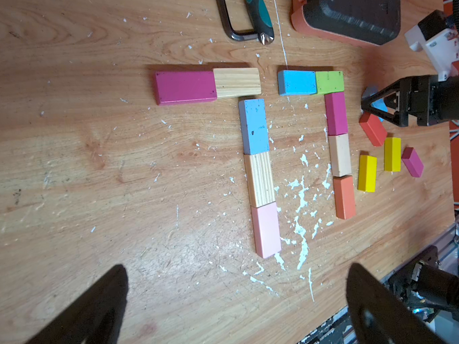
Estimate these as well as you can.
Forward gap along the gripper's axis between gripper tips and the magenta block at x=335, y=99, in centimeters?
Something like 27.2 centimeters.

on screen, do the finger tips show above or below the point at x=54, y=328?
In the photo, the finger tips are above the point at x=54, y=328.

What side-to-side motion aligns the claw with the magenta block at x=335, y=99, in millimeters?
About 149 millimeters to the right, I think.

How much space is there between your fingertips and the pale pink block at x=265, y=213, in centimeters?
I'd put it at 18.7 centimeters.

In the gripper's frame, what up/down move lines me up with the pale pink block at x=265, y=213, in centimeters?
Move the gripper 10.5 centimeters down.

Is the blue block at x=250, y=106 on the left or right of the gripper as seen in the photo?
right

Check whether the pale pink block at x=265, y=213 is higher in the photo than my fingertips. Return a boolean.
True.

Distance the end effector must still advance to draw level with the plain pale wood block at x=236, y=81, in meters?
Still 0.197 meters.

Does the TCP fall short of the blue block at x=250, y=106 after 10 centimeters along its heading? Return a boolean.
true

